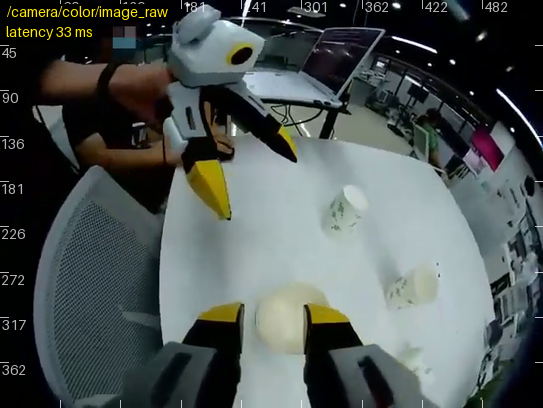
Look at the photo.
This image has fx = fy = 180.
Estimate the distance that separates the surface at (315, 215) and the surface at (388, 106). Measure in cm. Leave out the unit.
516.0
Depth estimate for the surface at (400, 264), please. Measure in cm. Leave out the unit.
30.1
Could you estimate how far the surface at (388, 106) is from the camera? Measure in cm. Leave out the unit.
332.7
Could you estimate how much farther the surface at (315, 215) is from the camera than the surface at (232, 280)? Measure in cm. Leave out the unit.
9.3
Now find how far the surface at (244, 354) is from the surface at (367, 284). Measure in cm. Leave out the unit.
23.2
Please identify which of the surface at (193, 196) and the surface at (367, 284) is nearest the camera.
surface at (367, 284)
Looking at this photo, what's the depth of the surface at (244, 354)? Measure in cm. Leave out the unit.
18.6
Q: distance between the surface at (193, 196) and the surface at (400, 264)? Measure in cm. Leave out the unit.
44.9
